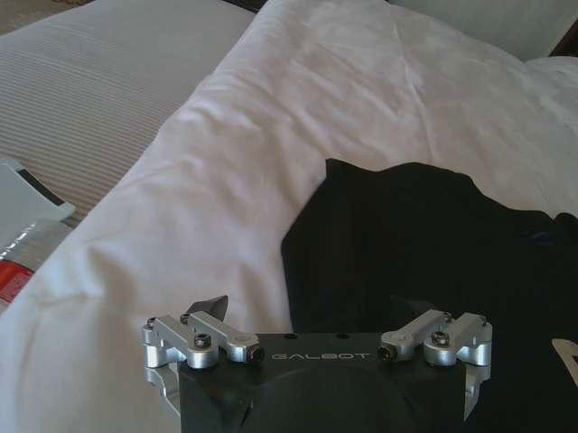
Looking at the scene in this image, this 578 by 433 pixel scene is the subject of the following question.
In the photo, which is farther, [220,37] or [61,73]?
[220,37]

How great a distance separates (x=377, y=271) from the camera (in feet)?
0.889

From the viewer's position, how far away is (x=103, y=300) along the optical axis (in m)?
0.208

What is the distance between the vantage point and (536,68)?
1.396 metres

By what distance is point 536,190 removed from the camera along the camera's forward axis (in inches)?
18.71

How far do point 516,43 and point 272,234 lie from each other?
368.2 centimetres

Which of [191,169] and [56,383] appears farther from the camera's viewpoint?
[191,169]

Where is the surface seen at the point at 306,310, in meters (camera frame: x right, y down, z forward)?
(0.011, 0.059, 0.231)

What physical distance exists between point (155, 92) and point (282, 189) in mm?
532

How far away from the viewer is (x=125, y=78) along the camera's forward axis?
0.711 m

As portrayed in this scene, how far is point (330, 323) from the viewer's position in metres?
0.229

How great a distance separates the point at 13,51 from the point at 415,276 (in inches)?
32.01

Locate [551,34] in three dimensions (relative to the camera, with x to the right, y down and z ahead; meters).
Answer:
(2.170, -1.541, 2.934)

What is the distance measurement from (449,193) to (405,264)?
12.1 cm

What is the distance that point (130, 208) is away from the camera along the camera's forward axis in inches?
10.34

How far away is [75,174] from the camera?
1.610 ft

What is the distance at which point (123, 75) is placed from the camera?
719 mm

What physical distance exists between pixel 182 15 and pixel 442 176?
3.324 feet

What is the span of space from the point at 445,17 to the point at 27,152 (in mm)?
3323

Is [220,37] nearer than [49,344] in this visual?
No

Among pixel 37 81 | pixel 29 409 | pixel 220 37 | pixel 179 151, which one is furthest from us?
pixel 220 37

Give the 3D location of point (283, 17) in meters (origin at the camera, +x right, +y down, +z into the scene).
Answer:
(-0.014, -0.435, 0.760)

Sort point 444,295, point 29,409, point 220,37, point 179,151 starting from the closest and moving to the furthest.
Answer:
point 29,409, point 444,295, point 179,151, point 220,37
